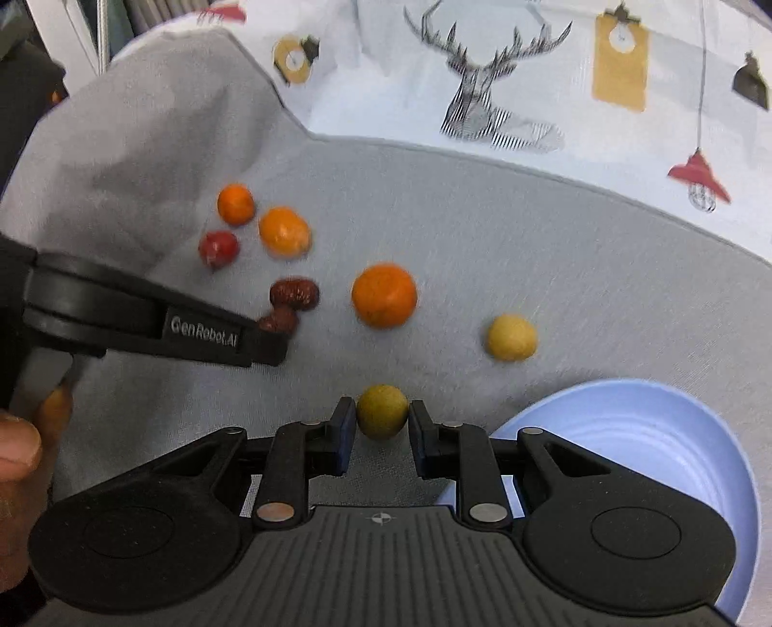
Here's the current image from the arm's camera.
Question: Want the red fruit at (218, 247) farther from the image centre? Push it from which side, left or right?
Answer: Right.

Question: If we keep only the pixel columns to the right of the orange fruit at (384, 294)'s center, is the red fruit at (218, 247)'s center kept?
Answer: No.

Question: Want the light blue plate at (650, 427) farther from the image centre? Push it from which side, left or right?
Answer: Left.

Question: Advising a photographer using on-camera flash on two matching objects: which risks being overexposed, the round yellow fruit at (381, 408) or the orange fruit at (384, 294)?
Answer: The round yellow fruit.

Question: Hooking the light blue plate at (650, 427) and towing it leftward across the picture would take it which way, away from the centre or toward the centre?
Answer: Toward the centre.

